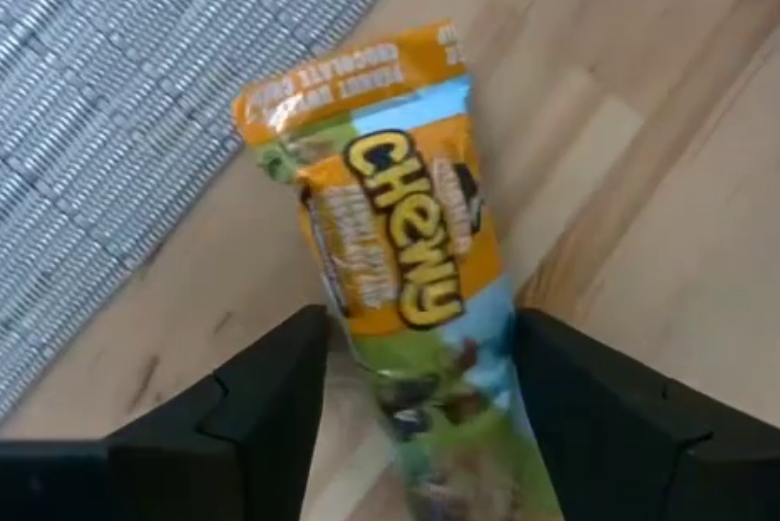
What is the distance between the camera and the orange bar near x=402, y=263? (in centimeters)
The camera is 9.0 centimeters from the orange bar near x=402, y=263.
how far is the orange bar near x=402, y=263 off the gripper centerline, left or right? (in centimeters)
My estimate is 0.6 centimeters left.
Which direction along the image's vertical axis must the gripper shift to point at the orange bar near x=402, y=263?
The answer is up.
